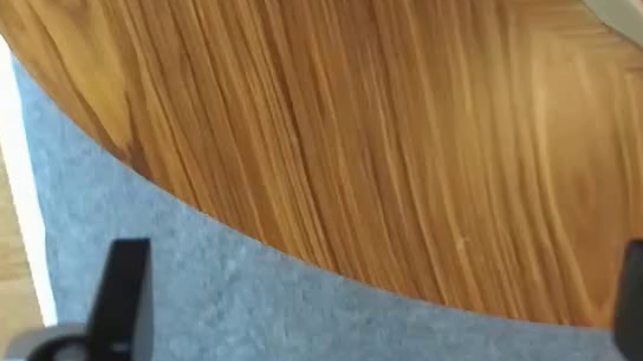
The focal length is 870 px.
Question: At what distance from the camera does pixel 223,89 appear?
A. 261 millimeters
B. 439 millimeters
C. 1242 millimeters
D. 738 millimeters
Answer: B

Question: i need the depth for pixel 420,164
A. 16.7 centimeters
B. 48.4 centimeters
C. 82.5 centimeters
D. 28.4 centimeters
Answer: B

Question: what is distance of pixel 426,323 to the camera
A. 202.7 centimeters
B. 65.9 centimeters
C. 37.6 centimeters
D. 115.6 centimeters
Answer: D

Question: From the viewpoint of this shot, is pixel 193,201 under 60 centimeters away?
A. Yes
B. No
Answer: A

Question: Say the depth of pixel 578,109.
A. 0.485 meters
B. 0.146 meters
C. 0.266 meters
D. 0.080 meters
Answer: A

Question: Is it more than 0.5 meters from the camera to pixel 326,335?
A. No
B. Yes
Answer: B

